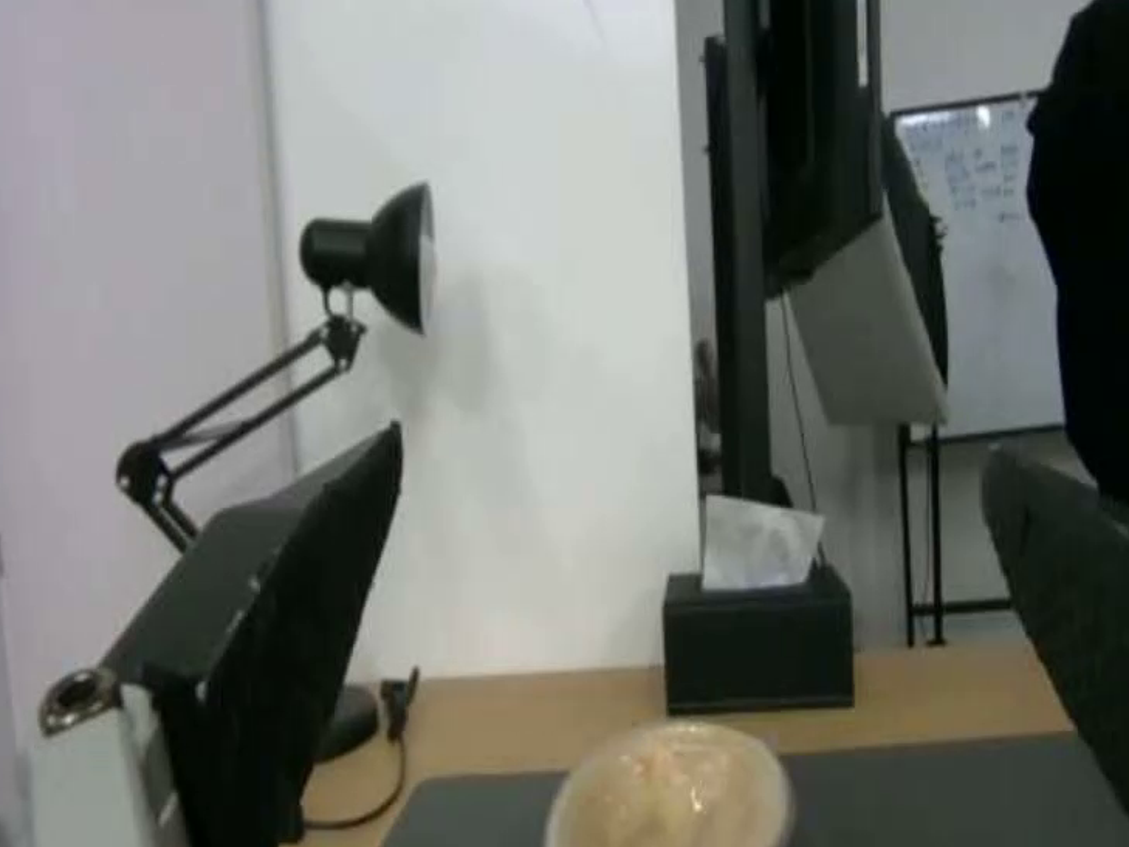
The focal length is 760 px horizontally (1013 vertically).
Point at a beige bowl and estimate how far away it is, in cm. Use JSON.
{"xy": [669, 821], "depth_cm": 54.5}
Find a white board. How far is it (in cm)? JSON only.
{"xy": [970, 150], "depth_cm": 279.1}
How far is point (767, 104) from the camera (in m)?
1.04
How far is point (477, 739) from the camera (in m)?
0.80
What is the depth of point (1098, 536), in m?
0.10
